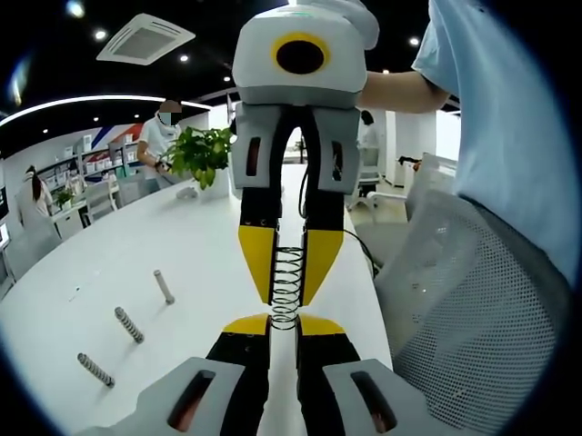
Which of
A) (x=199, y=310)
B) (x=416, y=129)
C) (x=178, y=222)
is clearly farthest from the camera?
(x=416, y=129)

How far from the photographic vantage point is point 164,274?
0.994ft

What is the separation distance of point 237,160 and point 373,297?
0.815 feet

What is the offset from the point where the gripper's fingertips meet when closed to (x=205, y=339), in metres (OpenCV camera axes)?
(-0.102, 0.079, 0.072)

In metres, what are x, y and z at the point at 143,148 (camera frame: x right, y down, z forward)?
(-1.077, -0.581, 1.061)

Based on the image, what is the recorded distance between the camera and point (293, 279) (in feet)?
0.36

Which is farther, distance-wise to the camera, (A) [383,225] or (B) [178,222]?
(A) [383,225]

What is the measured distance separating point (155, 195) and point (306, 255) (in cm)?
127.6

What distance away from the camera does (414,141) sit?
11.601 ft

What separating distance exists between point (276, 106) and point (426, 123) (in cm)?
528.0

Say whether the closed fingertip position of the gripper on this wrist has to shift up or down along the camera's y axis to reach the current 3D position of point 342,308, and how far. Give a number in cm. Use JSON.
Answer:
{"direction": "down", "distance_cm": 5.1}

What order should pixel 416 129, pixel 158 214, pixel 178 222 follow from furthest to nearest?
pixel 416 129
pixel 158 214
pixel 178 222

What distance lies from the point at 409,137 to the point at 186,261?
4970 millimetres

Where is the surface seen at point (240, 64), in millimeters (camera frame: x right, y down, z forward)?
(-24, -86, 73)

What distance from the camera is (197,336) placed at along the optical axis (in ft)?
0.62

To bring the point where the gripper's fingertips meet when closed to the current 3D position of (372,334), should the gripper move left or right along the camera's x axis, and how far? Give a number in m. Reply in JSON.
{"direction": "right", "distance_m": 0.099}

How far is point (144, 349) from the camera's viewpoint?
15.4 cm

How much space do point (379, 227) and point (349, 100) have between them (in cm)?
112.5

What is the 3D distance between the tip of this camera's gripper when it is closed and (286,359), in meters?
0.10

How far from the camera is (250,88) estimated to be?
87 mm

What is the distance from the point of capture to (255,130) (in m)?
0.11

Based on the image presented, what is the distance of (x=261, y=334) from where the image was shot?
0.08m

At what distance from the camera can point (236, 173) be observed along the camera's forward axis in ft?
0.35

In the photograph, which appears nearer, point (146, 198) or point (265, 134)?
point (265, 134)

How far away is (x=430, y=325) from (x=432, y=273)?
0.07 metres

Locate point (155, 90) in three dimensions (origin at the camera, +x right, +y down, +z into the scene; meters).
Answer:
(-3.311, -3.437, 3.090)

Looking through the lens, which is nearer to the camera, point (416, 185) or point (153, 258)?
point (153, 258)
